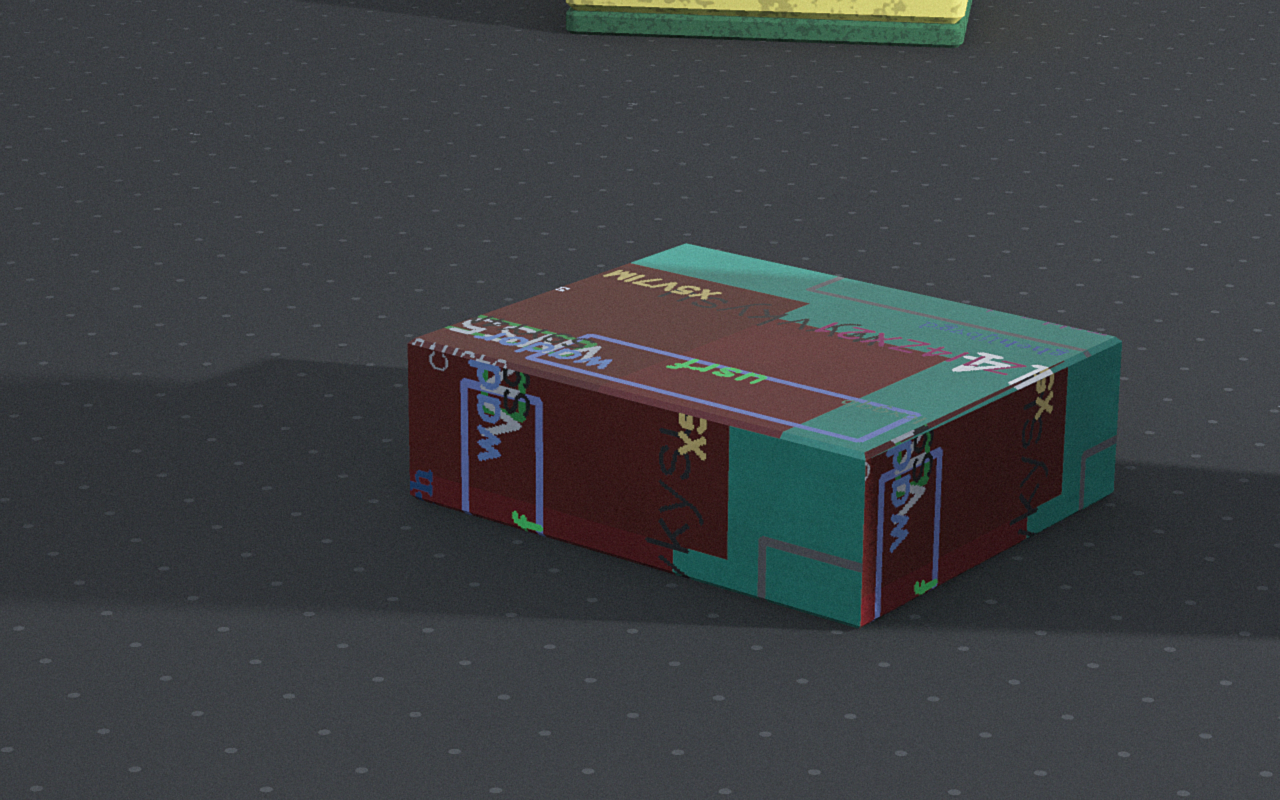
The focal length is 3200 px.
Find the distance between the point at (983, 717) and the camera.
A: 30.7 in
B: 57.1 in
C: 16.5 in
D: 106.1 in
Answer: C
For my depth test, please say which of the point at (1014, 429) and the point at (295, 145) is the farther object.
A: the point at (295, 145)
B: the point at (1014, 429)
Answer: A
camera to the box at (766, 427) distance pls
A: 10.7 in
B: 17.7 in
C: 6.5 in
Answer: B
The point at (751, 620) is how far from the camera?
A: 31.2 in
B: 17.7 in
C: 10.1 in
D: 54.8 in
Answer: B
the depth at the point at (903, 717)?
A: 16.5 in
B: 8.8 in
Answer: A
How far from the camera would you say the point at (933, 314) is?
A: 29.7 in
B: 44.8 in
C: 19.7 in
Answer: C
